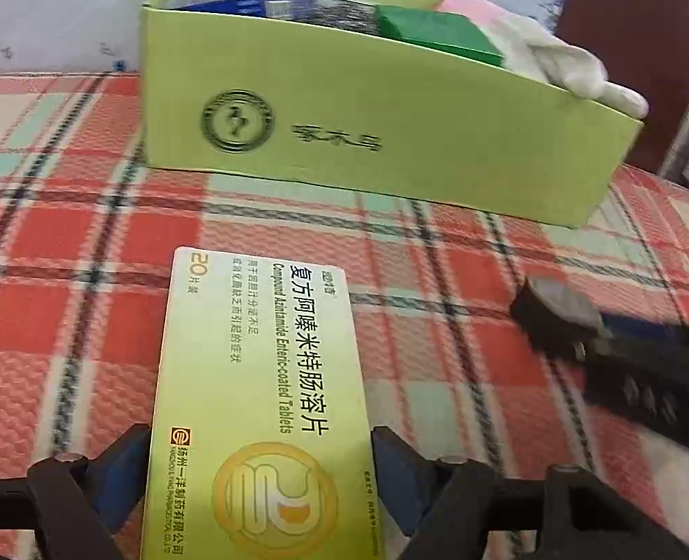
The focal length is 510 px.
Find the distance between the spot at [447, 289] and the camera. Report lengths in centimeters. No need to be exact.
24 cm

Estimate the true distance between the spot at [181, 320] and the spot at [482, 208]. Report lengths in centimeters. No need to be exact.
21 cm

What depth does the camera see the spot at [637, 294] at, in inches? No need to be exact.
11 in

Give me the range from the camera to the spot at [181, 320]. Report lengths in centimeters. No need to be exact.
14 cm

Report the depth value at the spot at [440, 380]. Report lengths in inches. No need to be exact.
8 in

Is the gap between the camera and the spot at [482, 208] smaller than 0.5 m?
Yes

